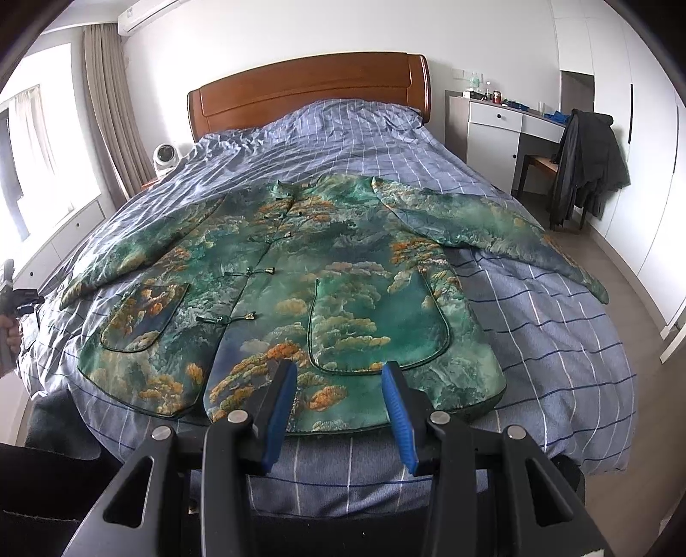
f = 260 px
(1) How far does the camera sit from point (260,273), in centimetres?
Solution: Relative to the camera, point (260,273) sits at a depth of 36.3 cm.
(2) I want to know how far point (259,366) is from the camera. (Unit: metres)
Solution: The range from the camera to point (259,366) is 0.242 m.
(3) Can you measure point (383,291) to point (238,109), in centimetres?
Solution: The Euclidean distance from point (383,291) to point (238,109) measures 196.4 cm.
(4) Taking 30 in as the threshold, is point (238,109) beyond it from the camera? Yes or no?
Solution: Yes.
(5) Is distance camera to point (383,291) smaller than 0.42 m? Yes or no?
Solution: Yes.
